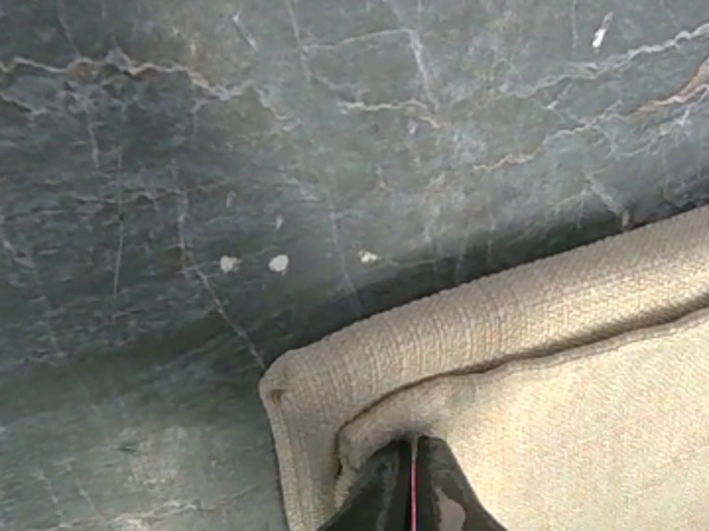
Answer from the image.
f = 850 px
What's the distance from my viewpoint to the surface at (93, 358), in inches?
The surface at (93, 358) sits about 4.5 inches away.
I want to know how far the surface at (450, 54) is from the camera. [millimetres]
Roughly 114 millimetres.
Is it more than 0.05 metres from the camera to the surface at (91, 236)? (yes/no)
yes
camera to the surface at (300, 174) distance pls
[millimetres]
114 millimetres from the camera.
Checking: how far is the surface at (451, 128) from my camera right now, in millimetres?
I'd estimate 120 millimetres.
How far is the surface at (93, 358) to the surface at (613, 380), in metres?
approx 0.091 metres
